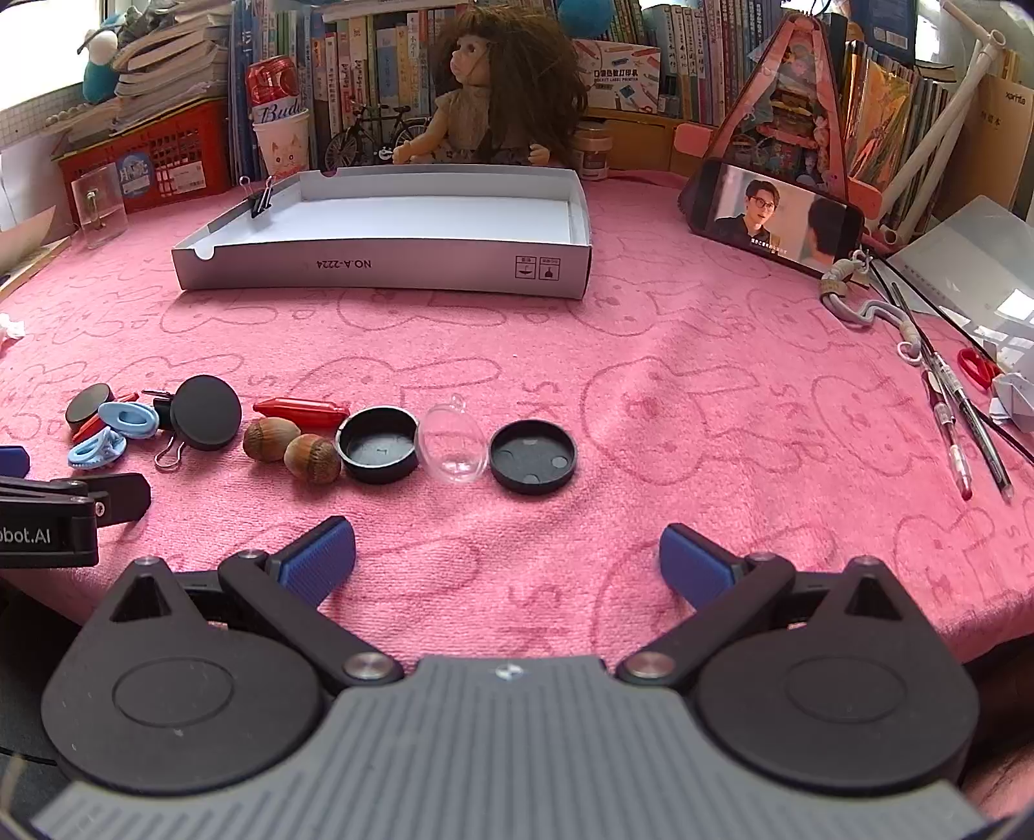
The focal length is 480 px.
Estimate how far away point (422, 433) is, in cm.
17.8
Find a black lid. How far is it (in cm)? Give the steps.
Location: (532, 456)
Edges: (488, 457), (576, 457)
Apparent size = 576 - 488 = 88 px
Real size ≈ 3.4 cm
Distance from the camera = focal length · real size / apparent size = 480 · 3.4 / 88 = 18.5 cm
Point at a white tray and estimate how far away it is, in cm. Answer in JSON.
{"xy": [388, 265], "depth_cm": 28.1}
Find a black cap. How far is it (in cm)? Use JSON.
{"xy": [379, 443], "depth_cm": 18.7}
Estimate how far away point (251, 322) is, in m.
0.263
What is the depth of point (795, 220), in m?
0.360
